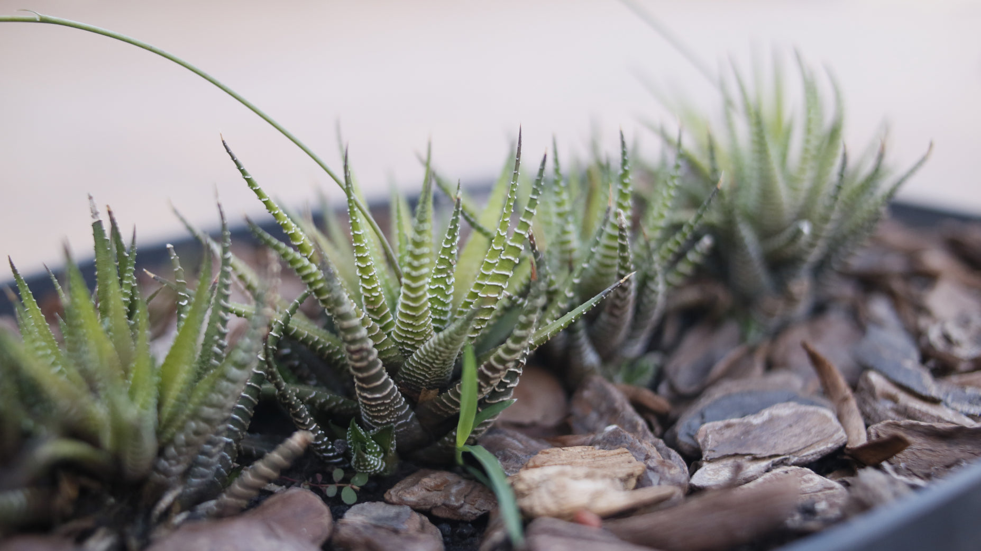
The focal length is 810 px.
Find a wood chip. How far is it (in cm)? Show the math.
Pixel: (583, 483)
Edge pixels: (512, 483), (679, 489)
Apparent span = √((679 − 512)² + (489 − 483)²) = 167 px
Actual span ≈ 3.5 cm
Depth = focal length × actual span / apparent span = 810 × 3.5 / 167 = 17.0 cm
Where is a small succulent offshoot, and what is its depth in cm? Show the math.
Pixel: (785, 195)
Edge pixels: (777, 59), (787, 322)
Apparent span = √((787 − 777)² + (322 − 59)²) = 263 px
Actual span ≈ 8.9 cm
Depth = focal length × actual span / apparent span = 810 × 8.9 / 263 = 27.4 cm
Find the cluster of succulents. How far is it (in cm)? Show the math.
Pixel: (411, 324)
Edge pixels: (278, 395), (623, 277)
Apparent span = √((623 − 278)² + (395 − 277)²) = 365 px
Actual span ≈ 8.4 cm
Depth = focal length × actual span / apparent span = 810 × 8.4 / 365 = 18.6 cm
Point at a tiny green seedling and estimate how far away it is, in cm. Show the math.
Pixel: (482, 453)
Edge pixels: (464, 349), (515, 545)
Apparent span = √((515 − 464)² + (545 − 349)²) = 203 px
Actual span ≈ 4.3 cm
Depth = focal length × actual span / apparent span = 810 × 4.3 / 203 = 17.2 cm
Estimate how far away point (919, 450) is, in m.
0.193
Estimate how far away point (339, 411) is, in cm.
19.7
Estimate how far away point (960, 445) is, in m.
0.191
